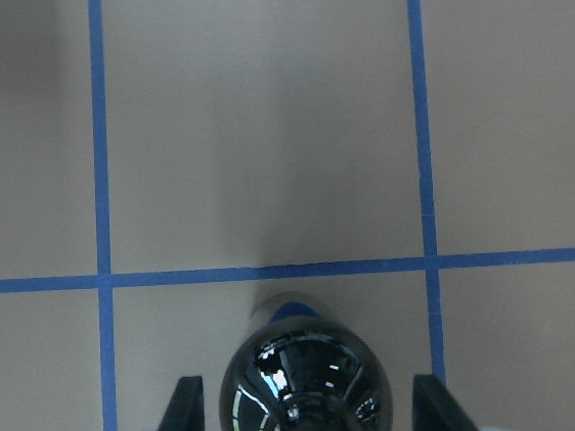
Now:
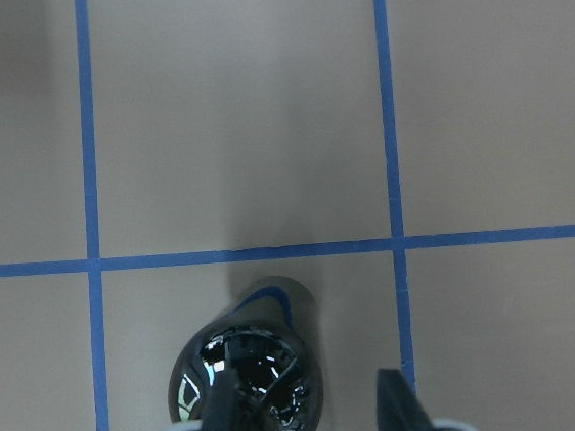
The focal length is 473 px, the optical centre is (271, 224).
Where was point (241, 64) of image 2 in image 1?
[266, 68]
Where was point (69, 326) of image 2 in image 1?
[76, 346]
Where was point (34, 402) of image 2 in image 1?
[37, 429]
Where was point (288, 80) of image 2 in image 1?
[315, 85]
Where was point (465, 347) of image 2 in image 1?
[501, 375]
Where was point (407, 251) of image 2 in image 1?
[441, 271]
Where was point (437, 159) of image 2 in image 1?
[474, 173]
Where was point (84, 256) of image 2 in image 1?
[94, 272]
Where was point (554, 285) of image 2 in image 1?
out of view
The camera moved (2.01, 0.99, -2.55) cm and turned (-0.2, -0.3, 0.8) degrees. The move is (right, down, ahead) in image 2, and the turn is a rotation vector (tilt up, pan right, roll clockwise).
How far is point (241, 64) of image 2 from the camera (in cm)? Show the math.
Match in image 1: (266, 68)
Lens distortion: small
With the camera's turn undone = (266, 68) rotated by (0.2, 0.3, -0.8) degrees = (266, 66)
Disparity in x = 266 − 241 = 25 px
Pixels from centre = 266 − 271 = -5 px
Depth = (focal length × move right − pixels from centre × move ahead) ÷ disparity = (473 × 2.01 − (-5) × (-2.55)) ÷ 25 = (950.73 − 12.75) ÷ 25 = 937.98 ÷ 25 = 37.5 cm
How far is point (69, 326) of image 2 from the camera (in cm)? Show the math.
Match in image 1: (76, 346)
Lens distortion: small
With the camera's turn undone = (76, 346) rotated by (0.2, 0.3, -0.8) degrees = (81, 347)
Disparity in y = 347 − 326 = 21 px
Pixels from centre = 347 − 224 = 123 px
Depth = (focal length × move down − pixels from centre × move ahead) ÷ disparity = (473 × 0.99 − 123 × (-2.55)) ÷ 21 = (468.27 − (-313.65)) ÷ 21 = 781.92 ÷ 21 = 37.2 cm
